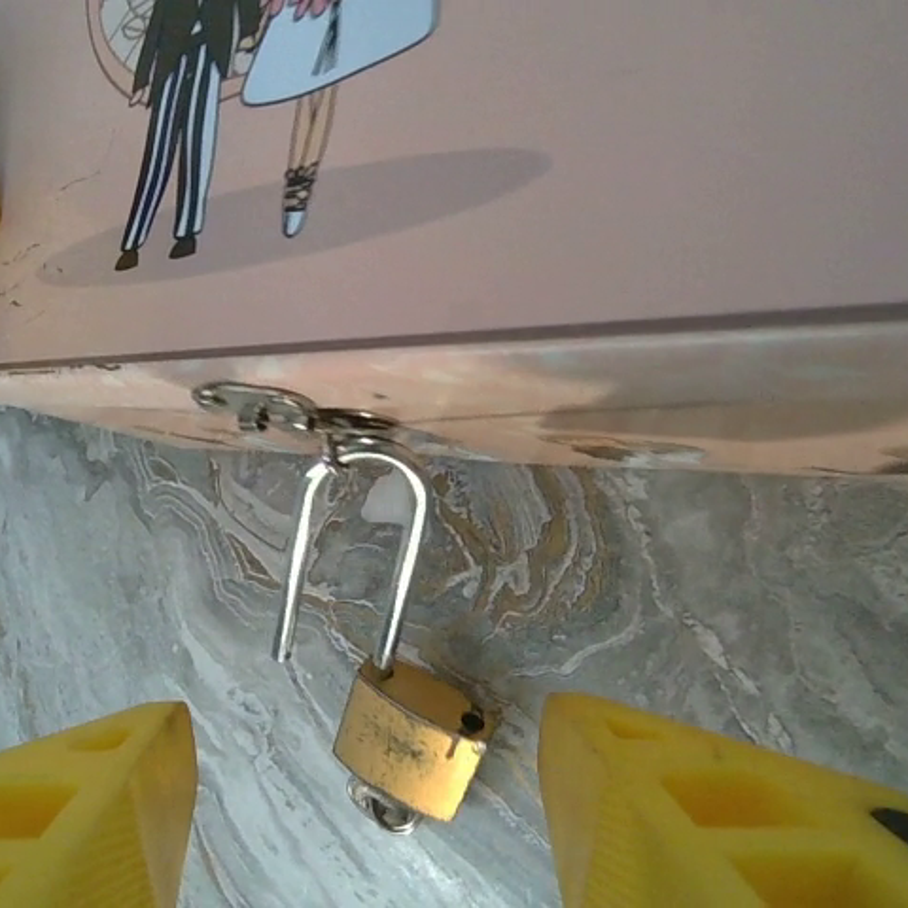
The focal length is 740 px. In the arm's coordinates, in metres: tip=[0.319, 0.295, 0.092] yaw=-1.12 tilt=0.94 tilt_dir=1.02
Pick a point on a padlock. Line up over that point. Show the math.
Padlock: at (407, 736)
Where the gripper would land: (583, 712)
Offset right in the image ≈ -0.029 m
Offset up in the image ≈ -0.004 m
Image right, in the arm's axes = (cos(yaw), sin(yaw)) = (cos(-1.12), sin(-1.12)) = (0.436, -0.900)
Image up, in the arm's axes = (-sin(yaw), cos(yaw)) = (0.900, 0.436)
Move = offset right × image right + offset up × image up = -0.029 × (0.436, -0.900) + (-0.004) × (0.900, 0.436) = (-0.016, 0.024) m
Goal = tip + move = (0.319, 0.295) + (-0.016, 0.024) = (0.303, 0.319) m
Distance to move = √((-0.016)² + 0.024²) = 0.029 m
Lined up already (within 0.02 m)? 0.029 ≥ 0.02, so no
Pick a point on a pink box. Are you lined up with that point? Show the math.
Pink box: at (509, 192)
Where the gripper would land: (583, 712)
Offset right in the image ≈ 0.032 m (measured in the arm's xy plane; from this camera angle, the point appears left of the landing spot)
Offset up in the image ≈ 0.057 m
Image right, in the arm's axes = (cos(yaw), sin(yaw)) = (cos(-1.12), sin(-1.12)) = (0.436, -0.900)
Image up, in the arm's axes = (-sin(yaw), cos(yaw)) = (0.900, 0.436)
Move = offset right × image right + offset up × image up = 0.032 × (0.436, -0.900) + 0.057 × (0.900, 0.436) = (0.065, -0.004) m
Goal = tip + move = (0.319, 0.295) + (0.065, -0.004) = (0.384, 0.291) m
Distance to move = √(0.065² + (-0.004)²) = 0.065 m
Lined up (within 0.02 m)? 0.065 ≥ 0.02, so no
